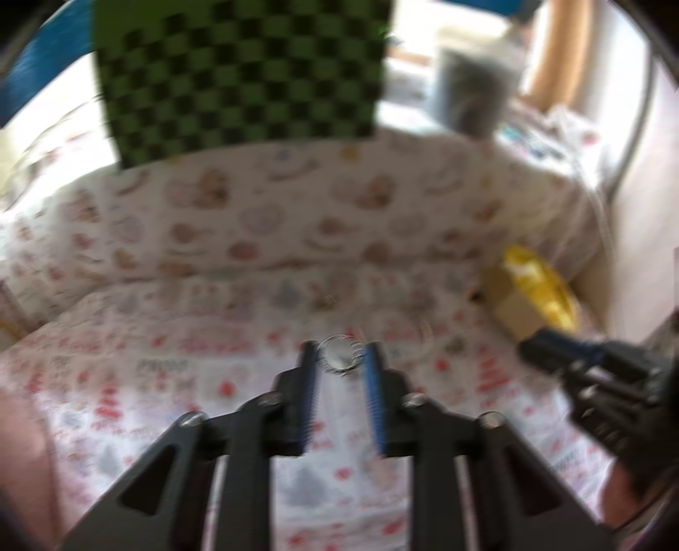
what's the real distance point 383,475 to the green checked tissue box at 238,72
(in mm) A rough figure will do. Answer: around 261 millimeters
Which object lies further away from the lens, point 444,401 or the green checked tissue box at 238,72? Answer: point 444,401
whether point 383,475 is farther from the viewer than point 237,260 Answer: no
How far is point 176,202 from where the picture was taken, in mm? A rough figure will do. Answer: around 170 millimeters
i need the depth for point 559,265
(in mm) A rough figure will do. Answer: around 333 millimeters
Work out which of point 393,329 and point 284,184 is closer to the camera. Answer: point 284,184
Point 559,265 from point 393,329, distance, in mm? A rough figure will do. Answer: around 365 millimeters
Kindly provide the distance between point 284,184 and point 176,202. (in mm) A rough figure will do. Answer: around 89 millimeters
